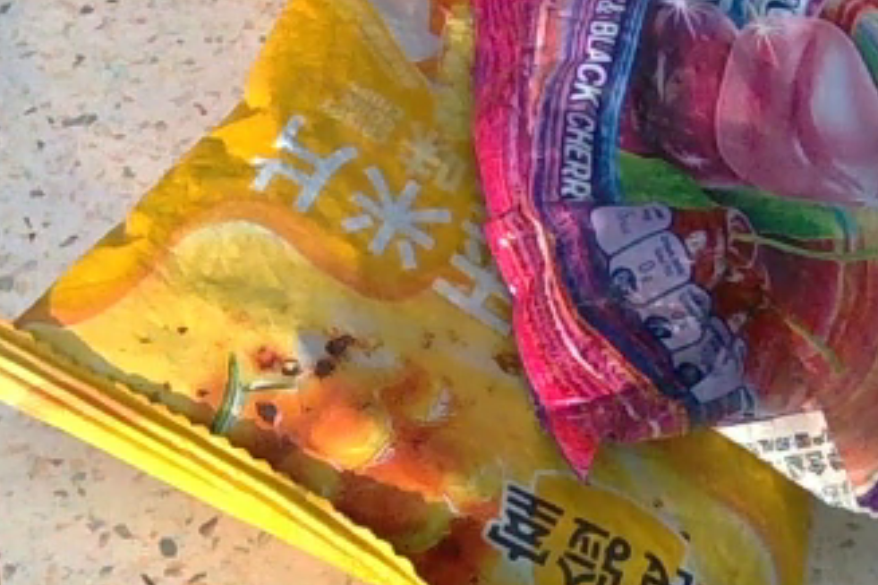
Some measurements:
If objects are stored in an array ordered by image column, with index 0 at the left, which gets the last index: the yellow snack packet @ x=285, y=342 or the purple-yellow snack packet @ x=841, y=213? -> the purple-yellow snack packet
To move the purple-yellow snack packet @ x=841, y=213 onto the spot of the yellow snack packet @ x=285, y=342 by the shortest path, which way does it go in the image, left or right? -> left
